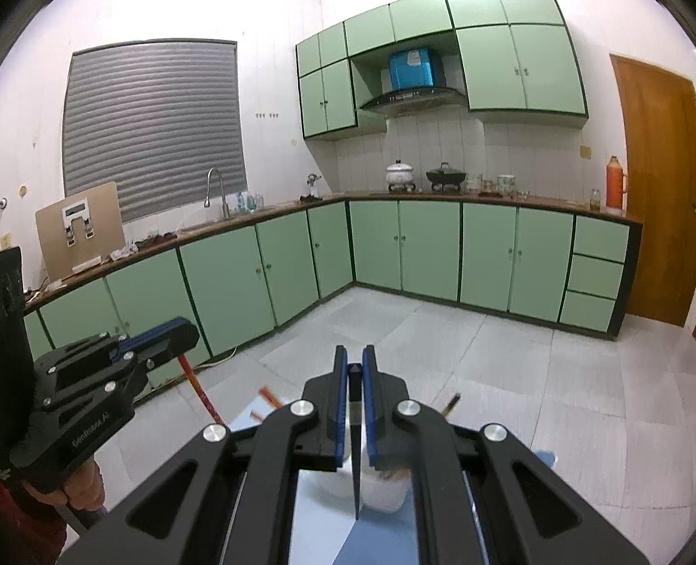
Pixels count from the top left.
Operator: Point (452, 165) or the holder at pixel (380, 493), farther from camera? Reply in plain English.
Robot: Point (452, 165) is more distant.
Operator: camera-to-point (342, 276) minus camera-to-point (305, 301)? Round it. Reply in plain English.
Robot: Point (342, 276) sits 0.3 m further back.
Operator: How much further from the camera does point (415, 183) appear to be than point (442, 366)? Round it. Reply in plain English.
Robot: About 0.9 m.
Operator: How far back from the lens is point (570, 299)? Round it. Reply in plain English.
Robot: About 1.3 m from the camera.
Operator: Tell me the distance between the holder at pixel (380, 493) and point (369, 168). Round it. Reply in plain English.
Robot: Estimated: 2.7 m.
